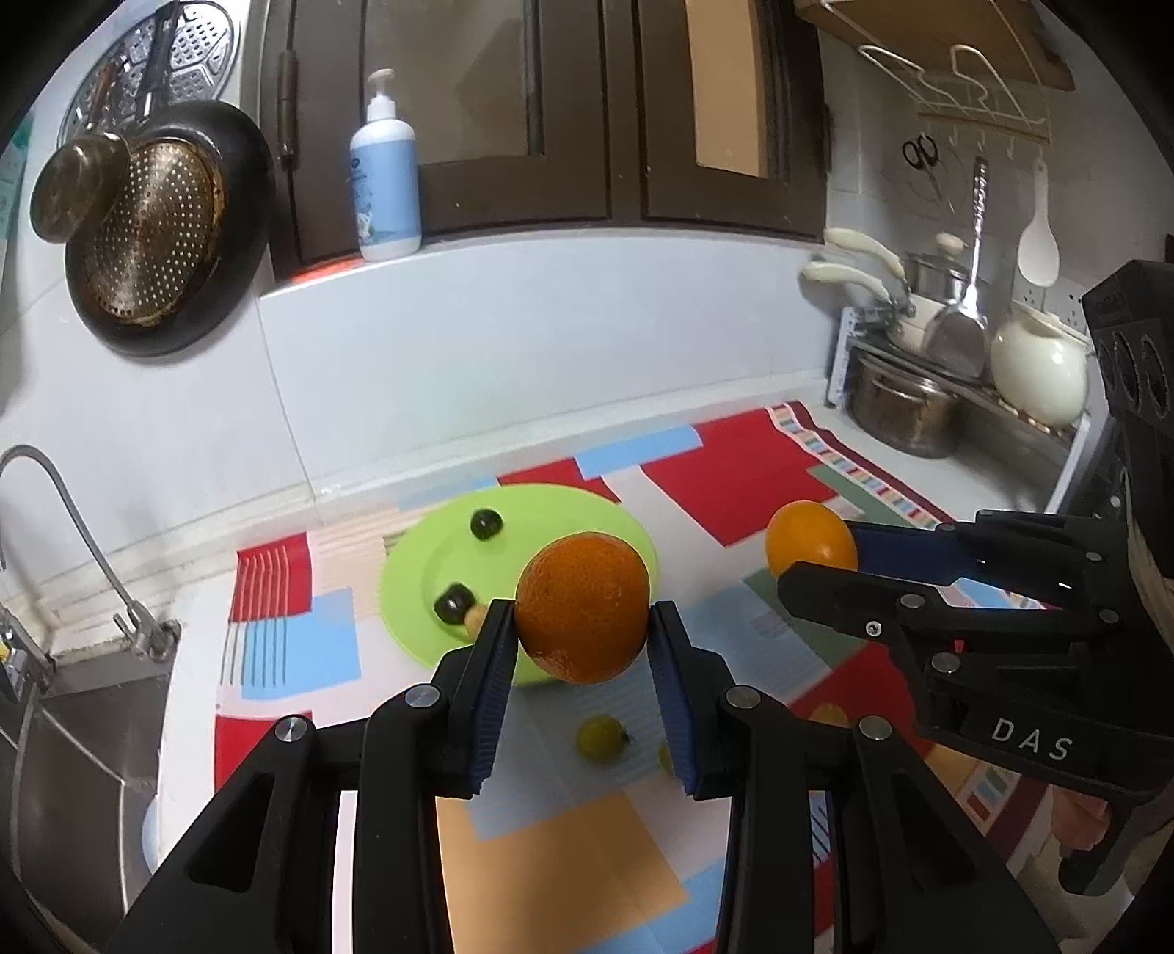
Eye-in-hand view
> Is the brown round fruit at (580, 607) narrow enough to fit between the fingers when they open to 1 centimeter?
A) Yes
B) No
B) No
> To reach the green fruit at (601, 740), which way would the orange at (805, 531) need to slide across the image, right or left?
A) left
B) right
A) left
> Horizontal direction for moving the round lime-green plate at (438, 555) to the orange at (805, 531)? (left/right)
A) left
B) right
B) right
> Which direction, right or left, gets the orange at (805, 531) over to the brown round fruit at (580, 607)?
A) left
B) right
A) left
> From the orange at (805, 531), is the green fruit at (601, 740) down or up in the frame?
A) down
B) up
A) down
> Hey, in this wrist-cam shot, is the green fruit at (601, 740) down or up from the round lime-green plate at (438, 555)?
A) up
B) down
B) down
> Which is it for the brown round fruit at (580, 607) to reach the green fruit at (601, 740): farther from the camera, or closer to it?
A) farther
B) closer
A) farther
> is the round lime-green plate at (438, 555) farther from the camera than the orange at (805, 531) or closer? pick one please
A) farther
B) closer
A) farther
